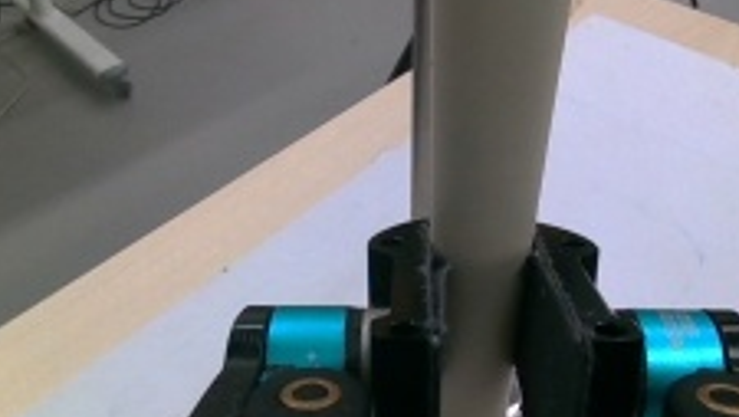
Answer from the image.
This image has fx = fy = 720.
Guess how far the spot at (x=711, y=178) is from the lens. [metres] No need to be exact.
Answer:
0.5 meters
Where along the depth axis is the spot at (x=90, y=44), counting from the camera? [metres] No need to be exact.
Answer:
1.7 meters
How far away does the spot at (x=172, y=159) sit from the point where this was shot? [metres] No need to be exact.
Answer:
1.5 meters
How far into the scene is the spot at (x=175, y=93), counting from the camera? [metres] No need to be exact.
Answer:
1.7 meters
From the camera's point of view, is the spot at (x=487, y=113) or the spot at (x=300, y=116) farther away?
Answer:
The spot at (x=300, y=116)
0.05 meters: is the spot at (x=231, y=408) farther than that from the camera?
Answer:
Yes
